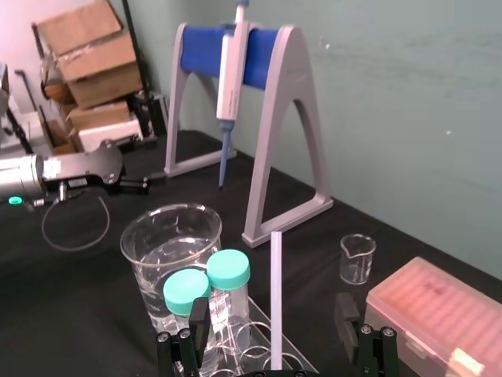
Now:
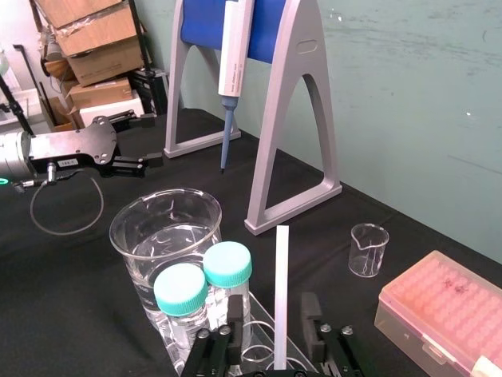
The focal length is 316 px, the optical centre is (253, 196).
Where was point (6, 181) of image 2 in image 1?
[20, 200]
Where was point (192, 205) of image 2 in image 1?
[194, 219]
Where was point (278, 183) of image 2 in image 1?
[272, 199]
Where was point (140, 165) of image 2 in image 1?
[144, 184]
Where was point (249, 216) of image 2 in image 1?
[246, 229]
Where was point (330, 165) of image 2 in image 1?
[321, 182]
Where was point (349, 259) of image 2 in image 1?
[340, 267]
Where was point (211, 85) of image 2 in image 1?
[209, 109]
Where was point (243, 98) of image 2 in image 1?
[239, 121]
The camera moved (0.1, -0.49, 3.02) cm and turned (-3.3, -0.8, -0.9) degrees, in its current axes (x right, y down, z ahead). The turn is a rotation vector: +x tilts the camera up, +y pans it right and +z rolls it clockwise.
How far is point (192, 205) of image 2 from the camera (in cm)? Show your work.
Match in image 1: (194, 219)
Lens distortion: small
Corrected for the turn = (194, 219) rotated by (3.3, 0.8, 0.9) degrees = (198, 200)
Shift in x = 198 - 192 = 6 px, too small to triangulate
Depth ≈ 30.3 cm
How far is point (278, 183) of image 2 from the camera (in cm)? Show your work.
Match in image 1: (272, 199)
Lens distortion: small
Corrected for the turn = (272, 199) rotated by (3.3, 0.8, 0.9) degrees = (277, 181)
Shift in y = 181 - 183 = -2 px, too small to triangulate
Depth ≈ 52.1 cm
